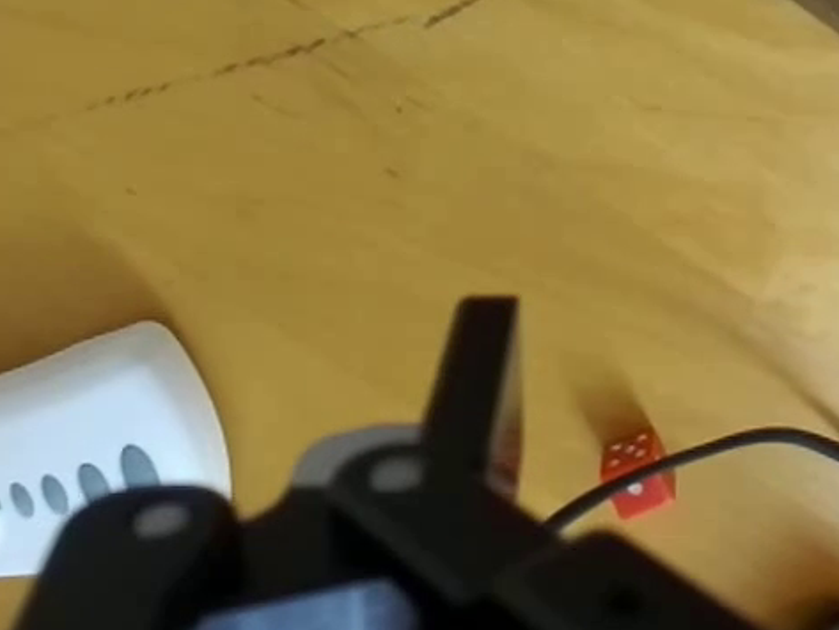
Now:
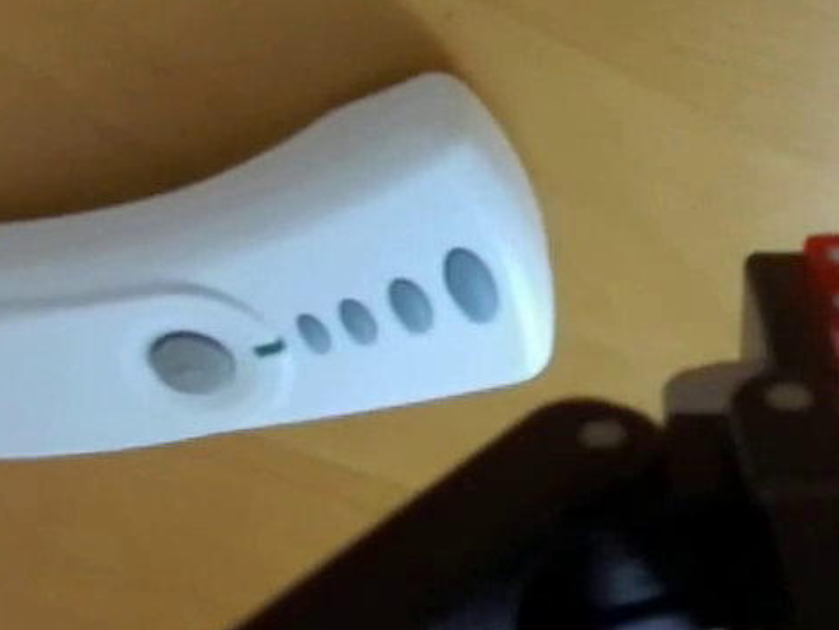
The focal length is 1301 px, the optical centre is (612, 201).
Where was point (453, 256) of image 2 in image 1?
[127, 450]
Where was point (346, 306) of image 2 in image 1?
[46, 480]
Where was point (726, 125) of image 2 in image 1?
[370, 385]
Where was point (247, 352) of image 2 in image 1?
out of view
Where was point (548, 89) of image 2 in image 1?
[238, 344]
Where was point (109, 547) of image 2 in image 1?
out of view
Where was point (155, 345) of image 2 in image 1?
out of view
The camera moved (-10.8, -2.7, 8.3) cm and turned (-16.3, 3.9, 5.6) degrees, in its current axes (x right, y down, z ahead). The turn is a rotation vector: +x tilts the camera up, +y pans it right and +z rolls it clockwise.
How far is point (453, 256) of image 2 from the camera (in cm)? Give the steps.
In image 1: (127, 450)
Lens distortion: small
Corrected for the turn = (127, 450) rotated by (16.3, -3.9, -5.6) degrees = (42, 130)
Shift in x = 42 − 453 = -411 px
Pixels from centre = 42 − 612 = -570 px
Depth = (focal length × move right − pixels from centre × move ahead) / shift = (1301 × (-10.8) − (-570) × 8.3) / (-411) = (-14050.8 − (-4731)) / (-411) = -9319.8 / (-411) = 22.7 cm
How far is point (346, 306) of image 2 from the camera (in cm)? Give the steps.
In image 1: (46, 480)
Lens distortion: small
Corrected for the turn = (46, 480) rotated by (16.3, -3.9, -5.6) degrees = (-34, 167)
Shift in x = -34 − 346 = -380 px
Pixels from centre = -34 − 612 = -646 px
Depth = (focal length × move right − pixels from centre × move ahead) / shift = (1301 × (-10.8) − (-646) × 8.3) / (-380) = (-14050.8 − (-5361.8)) / (-380) = -8689 / (-380) = 22.9 cm
